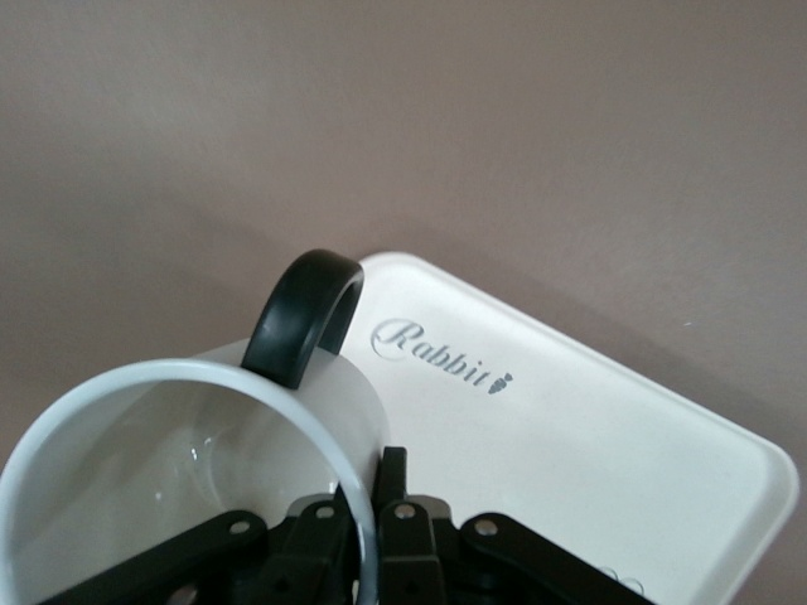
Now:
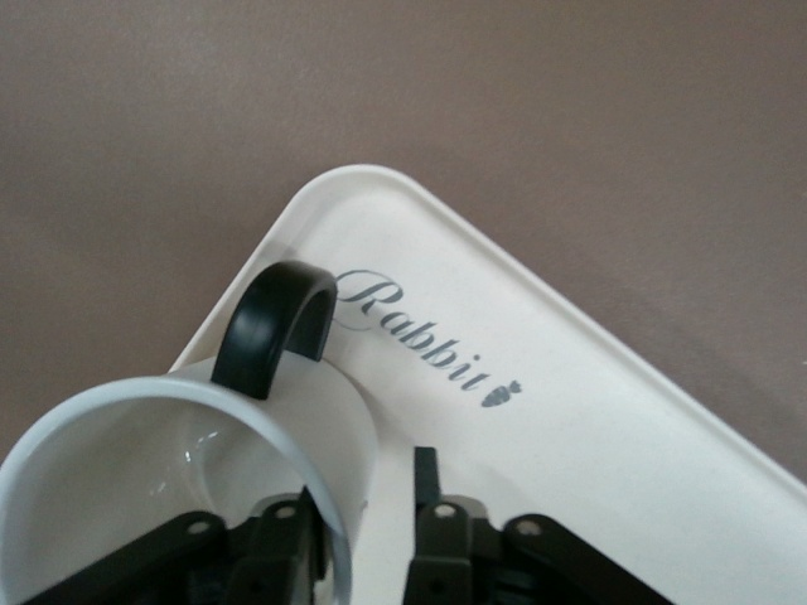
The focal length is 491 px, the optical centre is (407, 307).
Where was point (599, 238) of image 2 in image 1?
[544, 269]
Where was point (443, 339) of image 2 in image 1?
[455, 355]
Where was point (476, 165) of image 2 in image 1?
[455, 236]
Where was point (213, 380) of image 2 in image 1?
moved
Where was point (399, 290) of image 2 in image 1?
[420, 328]
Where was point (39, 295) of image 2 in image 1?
hidden
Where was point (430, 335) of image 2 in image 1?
[446, 354]
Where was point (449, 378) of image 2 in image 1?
[464, 380]
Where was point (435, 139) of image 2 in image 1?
[425, 222]
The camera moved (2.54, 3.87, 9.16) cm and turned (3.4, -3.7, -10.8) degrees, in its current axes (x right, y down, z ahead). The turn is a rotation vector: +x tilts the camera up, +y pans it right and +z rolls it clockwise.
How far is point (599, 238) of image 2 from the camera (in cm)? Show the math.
In image 1: (544, 269)
Lens distortion: small
Corrected for the turn = (544, 269) rotated by (-3.4, 3.7, 10.8) degrees = (581, 327)
Parallax in y = 327 − 238 = 89 px
Pixels from centre = 327 − 307 = 20 px
Depth = (focal length × move down − pixels from centre × move ahead) ÷ parallax = (491 × 3.87 − 20 × 9.16) ÷ 89 = (1900.17 − 183.2) ÷ 89 = 1716.97 ÷ 89 = 19.3 cm
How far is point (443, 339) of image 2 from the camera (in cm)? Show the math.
In image 1: (455, 355)
Lens distortion: small
Corrected for the turn = (455, 355) rotated by (-3.4, 3.7, 10.8) degrees = (475, 396)
Parallax in y = 396 − 339 = 57 px
Pixels from centre = 396 − 307 = 89 px
Depth = (focal length × move down − pixels from centre × move ahead) ÷ parallax = (491 × 3.87 − 89 × 9.16) ÷ 57 = (1900.17 − 815.24) ÷ 57 = 1084.93 ÷ 57 = 19.0 cm
